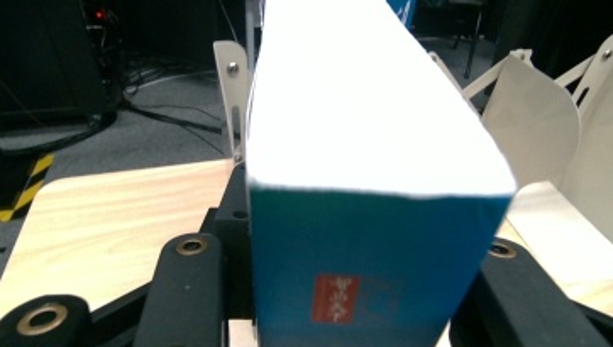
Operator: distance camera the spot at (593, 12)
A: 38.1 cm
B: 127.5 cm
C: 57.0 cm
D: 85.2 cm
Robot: B
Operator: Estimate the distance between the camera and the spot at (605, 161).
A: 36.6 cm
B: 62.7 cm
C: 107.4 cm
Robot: A
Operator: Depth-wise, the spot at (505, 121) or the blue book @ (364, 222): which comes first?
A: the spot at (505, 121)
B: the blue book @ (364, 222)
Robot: B
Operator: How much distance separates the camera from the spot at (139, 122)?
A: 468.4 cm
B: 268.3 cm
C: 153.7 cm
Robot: C
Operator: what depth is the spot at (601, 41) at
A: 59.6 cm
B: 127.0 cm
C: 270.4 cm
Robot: B
